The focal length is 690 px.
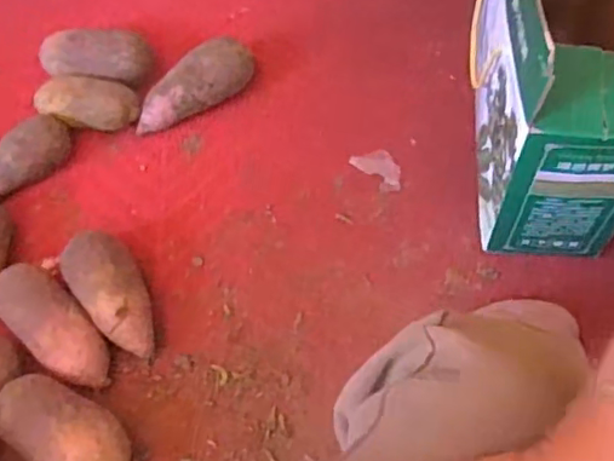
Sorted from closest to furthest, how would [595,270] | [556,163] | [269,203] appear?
[556,163]
[595,270]
[269,203]

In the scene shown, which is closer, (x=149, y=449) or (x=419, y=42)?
(x=149, y=449)

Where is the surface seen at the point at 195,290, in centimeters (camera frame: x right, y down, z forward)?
(-13.0, 7.0, 82.0)

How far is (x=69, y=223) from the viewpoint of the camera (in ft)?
2.843

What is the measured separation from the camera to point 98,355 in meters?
0.764

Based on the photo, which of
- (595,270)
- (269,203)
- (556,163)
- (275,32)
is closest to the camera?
(556,163)

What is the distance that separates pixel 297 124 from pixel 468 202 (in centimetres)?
24.7

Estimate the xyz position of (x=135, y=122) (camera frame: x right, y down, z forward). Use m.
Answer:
(-0.223, -0.140, 0.897)

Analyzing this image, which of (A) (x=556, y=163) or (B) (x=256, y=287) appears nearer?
(A) (x=556, y=163)

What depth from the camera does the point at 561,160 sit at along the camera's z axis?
60.7cm

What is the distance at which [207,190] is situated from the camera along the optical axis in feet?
2.865

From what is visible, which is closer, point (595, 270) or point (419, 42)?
point (595, 270)

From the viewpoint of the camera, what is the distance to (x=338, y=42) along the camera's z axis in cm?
95.9

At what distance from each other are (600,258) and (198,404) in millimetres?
486

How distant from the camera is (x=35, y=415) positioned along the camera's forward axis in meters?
0.699

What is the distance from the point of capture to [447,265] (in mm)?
807

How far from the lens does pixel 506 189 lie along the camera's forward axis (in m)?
0.676

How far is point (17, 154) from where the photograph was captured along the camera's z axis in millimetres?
858

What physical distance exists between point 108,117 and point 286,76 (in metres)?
0.241

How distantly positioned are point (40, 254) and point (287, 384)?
341 mm

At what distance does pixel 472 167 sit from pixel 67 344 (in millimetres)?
511

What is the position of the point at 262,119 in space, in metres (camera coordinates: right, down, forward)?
(-0.059, -0.148, 0.910)

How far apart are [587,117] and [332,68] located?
0.443 meters
